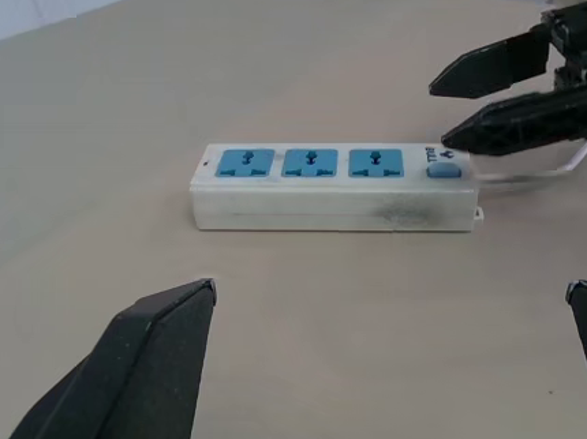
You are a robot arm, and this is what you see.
(1) which is nearer, the surface at column 456, row 135 or the surface at column 350, row 413
Answer in a sentence.
Solution: Comparing the surface at column 456, row 135 and the surface at column 350, row 413, the smaller distance from the camera belongs to the surface at column 350, row 413.
(2) From the camera's point of view, which is nearer: the surface at column 557, row 120 or the surface at column 456, row 415? Answer in a sentence.
Solution: Depth-wise, of the surface at column 557, row 120 and the surface at column 456, row 415, the nearer is the surface at column 456, row 415.
(3) Roughly how far is the surface at column 557, row 120 from the surface at column 276, row 214 in the actual scene (cm)? Roughly is fine. Answer in a sentence.
Solution: The surface at column 276, row 214 lies at a distance from the surface at column 557, row 120 of about 17 cm.
(4) I want to know how far the surface at column 276, row 214 is from the camera. [cm] Roughly is fine. Answer in a sentence.
Solution: Relative to the camera, the surface at column 276, row 214 sits at a depth of 34 cm.
(5) What's the spatial distance between the surface at column 456, row 415 and the surface at column 456, row 135 (cm)? Roughly is fine. Answer in a sentence.
Solution: The distance of the surface at column 456, row 415 from the surface at column 456, row 135 is about 15 cm.
